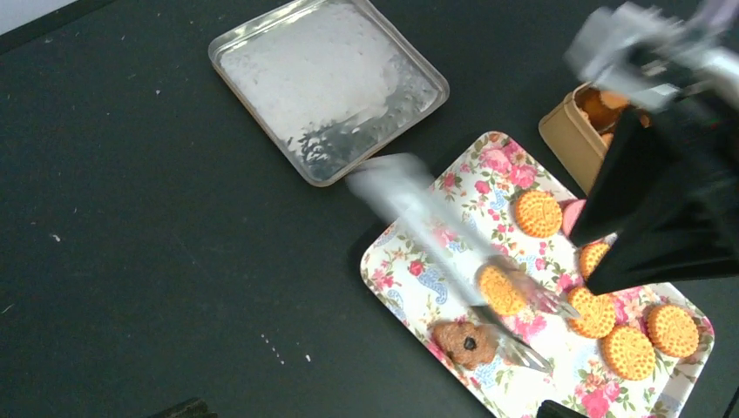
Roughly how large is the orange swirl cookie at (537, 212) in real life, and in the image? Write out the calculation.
True size ~ 4.8 cm
Edges: (527, 191), (549, 236)
Apparent size = sqrt((549 - 527)**2 + (236 - 191)**2) = 50 px
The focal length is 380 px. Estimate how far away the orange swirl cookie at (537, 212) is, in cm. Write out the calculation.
Distance = focal length * true size / apparent size = 380 * 4.8 / 50 = 36.5 cm
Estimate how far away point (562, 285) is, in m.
0.360
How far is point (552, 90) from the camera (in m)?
0.434
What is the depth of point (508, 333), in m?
0.337
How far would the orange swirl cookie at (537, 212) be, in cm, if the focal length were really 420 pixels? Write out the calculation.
Distance = focal length * true size / apparent size = 420 * 4.8 / 50 = 40.3 cm
